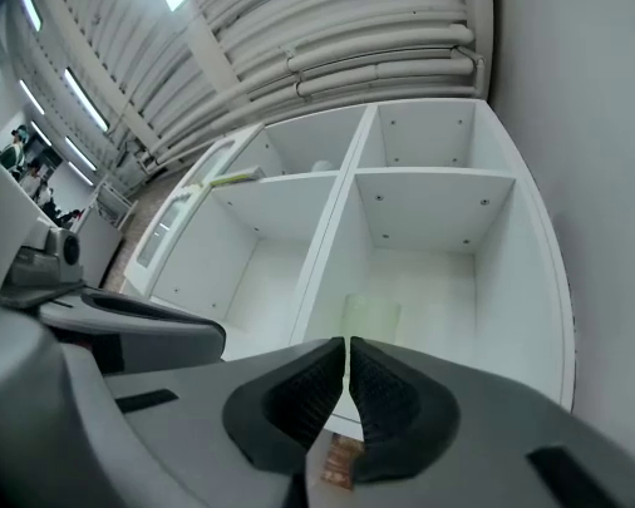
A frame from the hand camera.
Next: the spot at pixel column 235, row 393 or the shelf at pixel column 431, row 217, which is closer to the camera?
The spot at pixel column 235, row 393.
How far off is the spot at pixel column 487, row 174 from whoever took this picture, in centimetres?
19.0 centimetres.
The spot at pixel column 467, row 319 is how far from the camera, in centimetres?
31.1 centimetres.
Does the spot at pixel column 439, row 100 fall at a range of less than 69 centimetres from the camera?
Yes.
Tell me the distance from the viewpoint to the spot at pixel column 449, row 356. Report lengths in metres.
0.299 metres.
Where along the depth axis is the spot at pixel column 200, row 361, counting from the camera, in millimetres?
101 millimetres.
